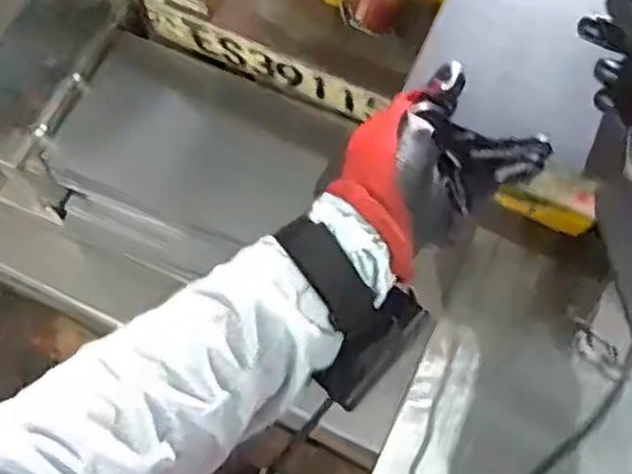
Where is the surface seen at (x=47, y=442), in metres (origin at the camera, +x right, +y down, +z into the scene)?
(-0.113, 0.085, 0.327)

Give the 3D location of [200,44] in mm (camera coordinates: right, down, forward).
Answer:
(-93, -158, 573)

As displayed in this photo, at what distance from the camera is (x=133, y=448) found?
0.335m

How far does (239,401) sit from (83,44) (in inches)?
12.42

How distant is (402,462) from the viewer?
0.564 metres

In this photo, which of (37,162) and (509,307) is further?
(509,307)

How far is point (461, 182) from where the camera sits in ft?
1.396

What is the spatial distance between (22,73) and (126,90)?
2.89 inches

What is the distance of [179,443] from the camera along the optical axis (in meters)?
0.346

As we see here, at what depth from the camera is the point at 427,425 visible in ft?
1.876

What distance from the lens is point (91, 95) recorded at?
55.6 cm

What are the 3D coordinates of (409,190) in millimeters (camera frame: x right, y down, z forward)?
(53, -27, 395)

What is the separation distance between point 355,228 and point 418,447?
267mm

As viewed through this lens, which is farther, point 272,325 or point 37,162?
point 37,162

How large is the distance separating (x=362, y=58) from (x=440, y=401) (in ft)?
0.925

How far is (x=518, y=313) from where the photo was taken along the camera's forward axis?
23.96 inches

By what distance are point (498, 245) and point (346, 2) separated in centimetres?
24.8

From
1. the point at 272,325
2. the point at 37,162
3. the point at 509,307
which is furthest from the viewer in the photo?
the point at 509,307

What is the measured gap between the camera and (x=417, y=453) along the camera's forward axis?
0.566 metres

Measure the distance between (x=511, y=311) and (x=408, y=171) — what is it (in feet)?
0.872

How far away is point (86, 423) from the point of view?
13.04 inches

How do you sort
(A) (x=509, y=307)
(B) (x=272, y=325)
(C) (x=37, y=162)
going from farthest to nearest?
(A) (x=509, y=307)
(C) (x=37, y=162)
(B) (x=272, y=325)

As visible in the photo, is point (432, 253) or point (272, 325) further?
point (432, 253)
